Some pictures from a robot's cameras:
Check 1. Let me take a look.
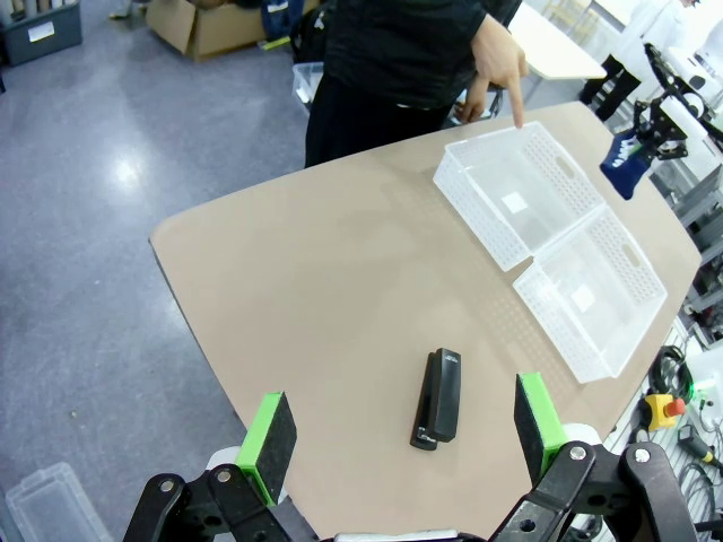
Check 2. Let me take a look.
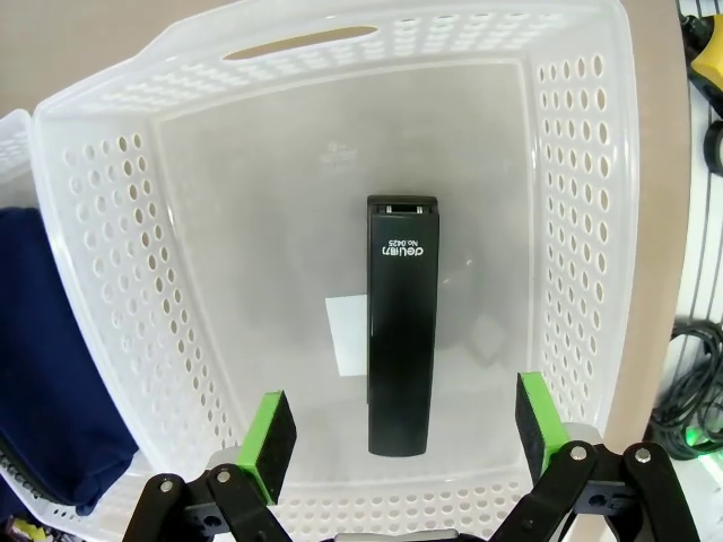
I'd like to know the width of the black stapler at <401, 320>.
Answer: Roughly 1.1 in.
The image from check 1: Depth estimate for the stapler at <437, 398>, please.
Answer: Roughly 17.1 in.
